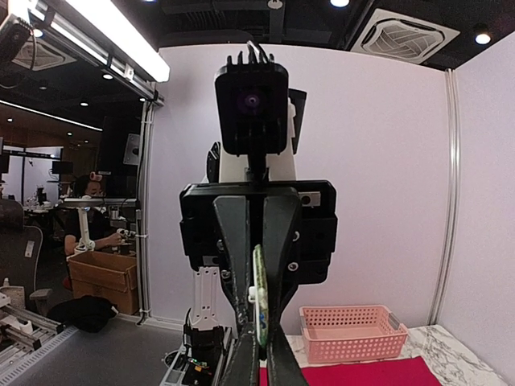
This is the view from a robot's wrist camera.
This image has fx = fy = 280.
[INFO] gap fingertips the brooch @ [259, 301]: 14 millimeters.
